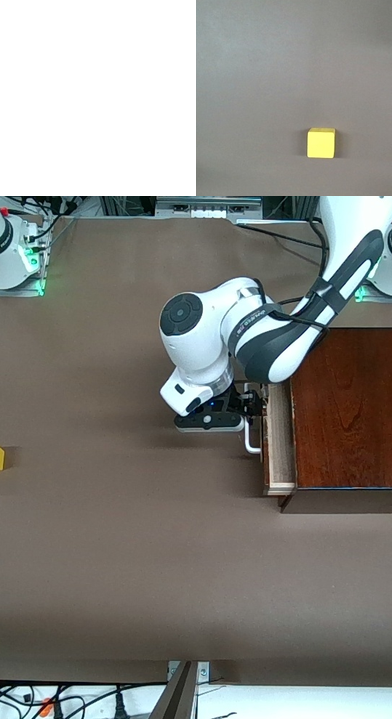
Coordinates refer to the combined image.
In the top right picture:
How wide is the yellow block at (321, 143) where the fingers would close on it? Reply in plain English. 0.053 m wide.
